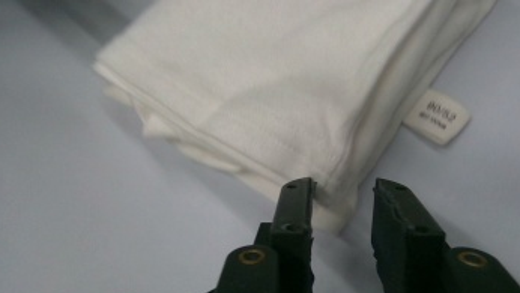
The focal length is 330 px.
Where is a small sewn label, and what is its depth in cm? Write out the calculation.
Location: (438, 116)
Opposite edges: (416, 103), (459, 132)
Apparent size = √((459 − 416)² + (132 − 103)²) = 52 px
Real size ≈ 2.1 cm
Depth = focal length × real size / apparent size = 330 × 2.1 / 52 = 13.3 cm
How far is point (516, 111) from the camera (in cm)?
13.6
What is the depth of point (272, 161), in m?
0.094
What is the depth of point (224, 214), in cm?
13.5
